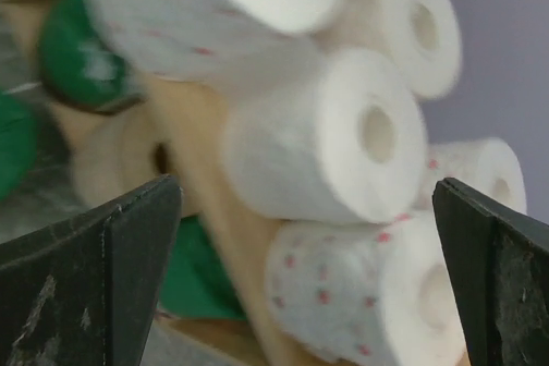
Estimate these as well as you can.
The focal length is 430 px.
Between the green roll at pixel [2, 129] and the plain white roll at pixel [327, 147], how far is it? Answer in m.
~0.29 m
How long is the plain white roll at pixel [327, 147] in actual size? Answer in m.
It's 0.14 m long.
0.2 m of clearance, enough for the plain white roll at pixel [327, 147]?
yes
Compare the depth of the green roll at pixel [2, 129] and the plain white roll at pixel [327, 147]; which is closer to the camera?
Looks like the plain white roll.
